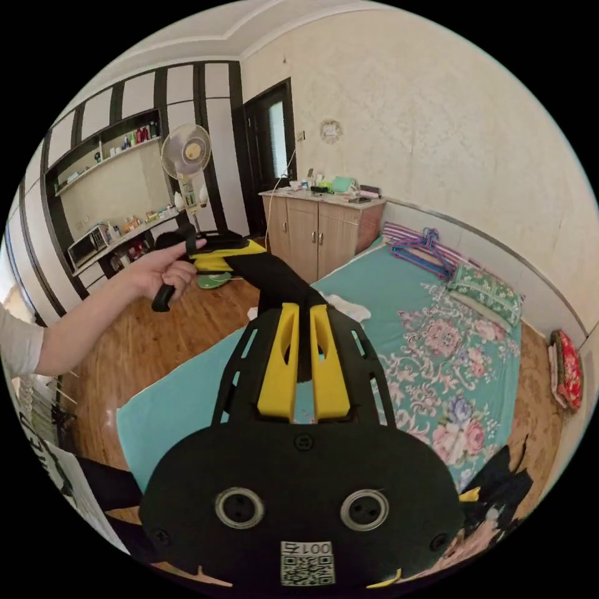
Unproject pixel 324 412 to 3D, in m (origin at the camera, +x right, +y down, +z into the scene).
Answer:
(0.008, 0.040, 0.059)

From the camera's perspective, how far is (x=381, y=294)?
998 mm

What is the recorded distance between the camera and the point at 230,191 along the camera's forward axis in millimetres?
2400

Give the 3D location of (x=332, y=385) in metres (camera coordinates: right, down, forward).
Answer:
(0.013, 0.033, 0.068)

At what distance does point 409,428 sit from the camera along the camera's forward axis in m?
0.472

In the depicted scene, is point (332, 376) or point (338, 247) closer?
point (332, 376)

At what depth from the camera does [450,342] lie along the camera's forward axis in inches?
27.98

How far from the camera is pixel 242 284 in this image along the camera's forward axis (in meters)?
2.173

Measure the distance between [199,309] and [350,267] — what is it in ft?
5.618

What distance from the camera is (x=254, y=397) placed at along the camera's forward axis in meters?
0.063

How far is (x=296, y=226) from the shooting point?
1.708 meters

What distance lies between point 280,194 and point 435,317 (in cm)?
172.9

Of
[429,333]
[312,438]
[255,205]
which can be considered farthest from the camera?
[255,205]

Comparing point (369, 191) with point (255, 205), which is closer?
point (369, 191)

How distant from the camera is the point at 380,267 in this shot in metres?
1.206

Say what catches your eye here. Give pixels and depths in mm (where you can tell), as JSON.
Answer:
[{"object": "bed", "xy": [399, 293], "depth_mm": 994}, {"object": "shirt", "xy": [271, 277]}]

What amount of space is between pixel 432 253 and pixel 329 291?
39.49 inches

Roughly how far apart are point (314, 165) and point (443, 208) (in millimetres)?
1427
